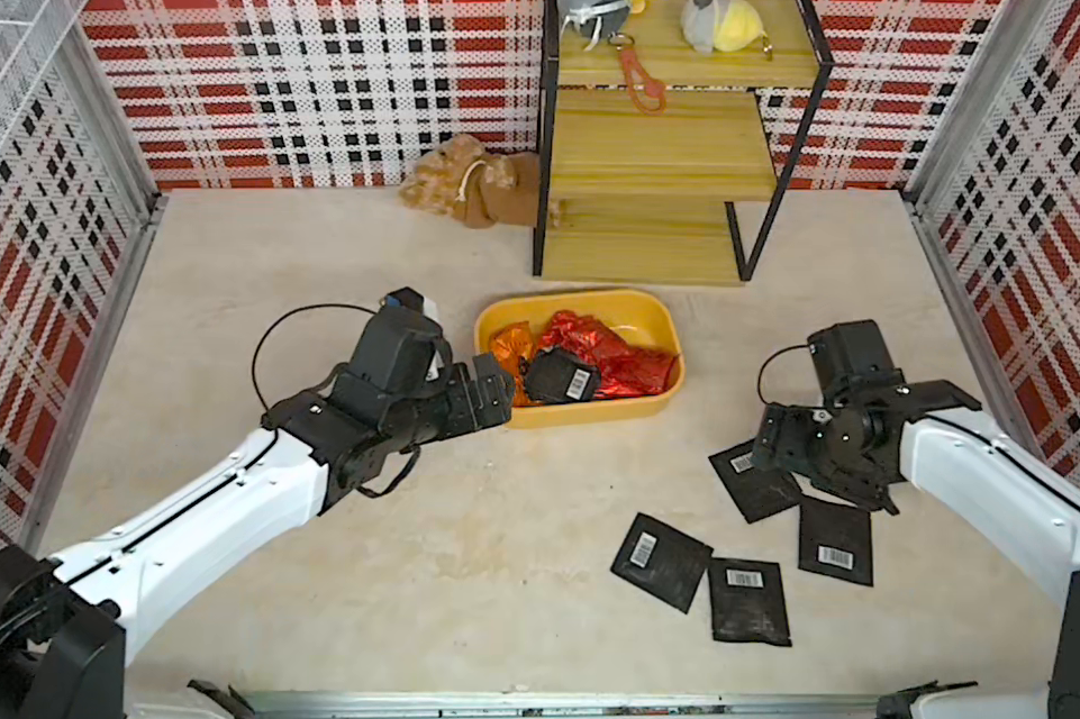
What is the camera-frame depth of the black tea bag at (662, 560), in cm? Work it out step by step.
Opposite edges: (622, 540), (701, 580)
True size ≈ 9.2 cm
Size in the image = √((701 − 622)² + (580 − 540)²) = 89 px
Focal length ≈ 820 px
Depth = focal length × true size / size in the image = 820 × 9.2 / 89 = 84.8 cm
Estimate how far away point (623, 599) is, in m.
0.867
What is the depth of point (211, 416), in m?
1.011
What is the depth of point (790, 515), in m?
0.919
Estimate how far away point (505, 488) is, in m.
0.939
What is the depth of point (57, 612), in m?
0.452
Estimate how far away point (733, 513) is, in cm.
92.3
